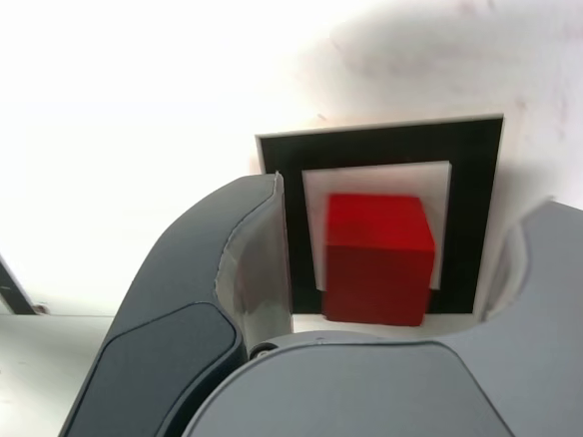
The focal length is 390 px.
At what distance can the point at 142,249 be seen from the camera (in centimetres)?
20.8

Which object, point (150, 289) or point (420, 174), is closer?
point (150, 289)

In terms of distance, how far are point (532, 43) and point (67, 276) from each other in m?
0.255

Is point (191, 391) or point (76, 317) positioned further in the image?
point (76, 317)

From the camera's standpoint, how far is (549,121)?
149mm

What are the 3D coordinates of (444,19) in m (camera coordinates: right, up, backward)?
(0.053, 0.069, -0.135)

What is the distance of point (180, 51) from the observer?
15.0 centimetres

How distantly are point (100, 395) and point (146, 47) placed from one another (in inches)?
5.28

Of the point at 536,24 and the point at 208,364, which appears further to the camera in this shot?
the point at 536,24

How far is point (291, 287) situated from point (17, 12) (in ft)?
0.566

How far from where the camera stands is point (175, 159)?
0.176 meters

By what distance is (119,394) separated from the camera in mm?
60

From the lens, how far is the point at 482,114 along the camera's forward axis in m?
0.151

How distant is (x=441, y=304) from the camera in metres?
0.205

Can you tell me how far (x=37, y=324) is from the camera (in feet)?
0.843

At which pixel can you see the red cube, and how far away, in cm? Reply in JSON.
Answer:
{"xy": [375, 256], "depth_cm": 14.4}

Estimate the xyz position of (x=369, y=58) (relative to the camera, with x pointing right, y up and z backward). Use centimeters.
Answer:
(2.9, 5.9, -14.4)

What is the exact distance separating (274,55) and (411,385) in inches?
5.04
